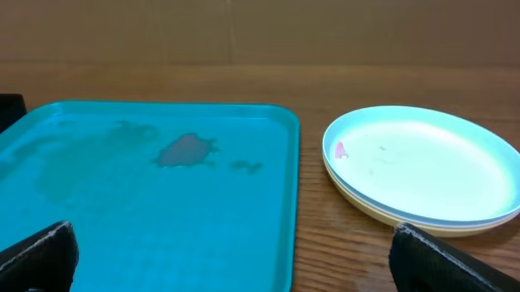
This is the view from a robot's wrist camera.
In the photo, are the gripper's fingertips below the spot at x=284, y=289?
No.
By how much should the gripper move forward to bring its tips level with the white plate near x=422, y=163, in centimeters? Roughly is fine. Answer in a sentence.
The forward distance from the fingertips along the gripper's pointing direction to the white plate near x=422, y=163 is 22 cm.
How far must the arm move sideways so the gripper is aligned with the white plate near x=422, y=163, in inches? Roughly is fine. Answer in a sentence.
The lateral move that lines the hand up with the white plate near x=422, y=163 is 8 in right.
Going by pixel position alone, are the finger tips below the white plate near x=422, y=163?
Yes.
